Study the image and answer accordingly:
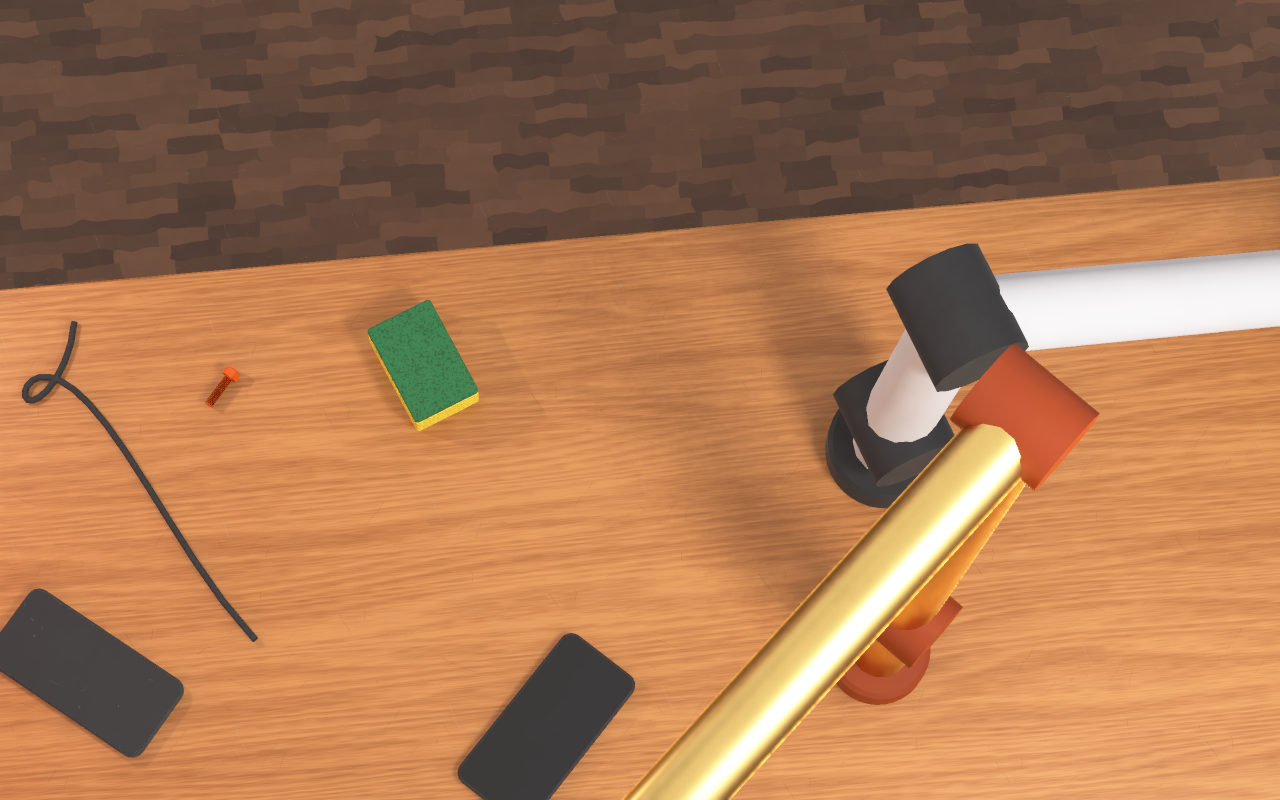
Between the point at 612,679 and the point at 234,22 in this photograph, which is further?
the point at 234,22

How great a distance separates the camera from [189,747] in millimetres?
2386

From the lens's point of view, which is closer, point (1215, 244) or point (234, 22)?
point (1215, 244)

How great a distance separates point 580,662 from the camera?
7.888 ft

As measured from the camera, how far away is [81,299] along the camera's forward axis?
8.165ft

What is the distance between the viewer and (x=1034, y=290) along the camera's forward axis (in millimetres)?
2118

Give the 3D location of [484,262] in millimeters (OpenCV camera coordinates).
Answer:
(-135, -119, 2506)

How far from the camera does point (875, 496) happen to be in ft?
7.952

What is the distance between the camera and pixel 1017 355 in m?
1.811

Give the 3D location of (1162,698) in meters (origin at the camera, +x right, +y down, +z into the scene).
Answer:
(0.437, 0.250, 2.416)

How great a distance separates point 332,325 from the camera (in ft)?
8.161

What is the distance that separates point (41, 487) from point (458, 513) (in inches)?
13.92

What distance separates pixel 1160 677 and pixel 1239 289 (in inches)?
15.74

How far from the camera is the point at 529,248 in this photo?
251.1 cm

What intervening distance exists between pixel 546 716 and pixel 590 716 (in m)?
0.036

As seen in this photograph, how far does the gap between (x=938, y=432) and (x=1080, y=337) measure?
224 millimetres

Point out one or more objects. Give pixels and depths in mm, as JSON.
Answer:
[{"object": "sponge", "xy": [423, 365], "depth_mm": 2445}]
